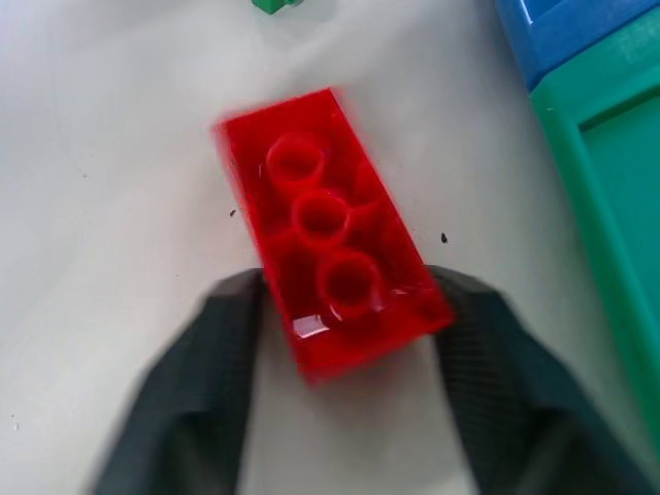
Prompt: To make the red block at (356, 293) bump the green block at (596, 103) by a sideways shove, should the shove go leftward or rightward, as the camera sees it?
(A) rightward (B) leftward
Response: (A)

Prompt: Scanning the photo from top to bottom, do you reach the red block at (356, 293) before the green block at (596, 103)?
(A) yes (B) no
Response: (B)

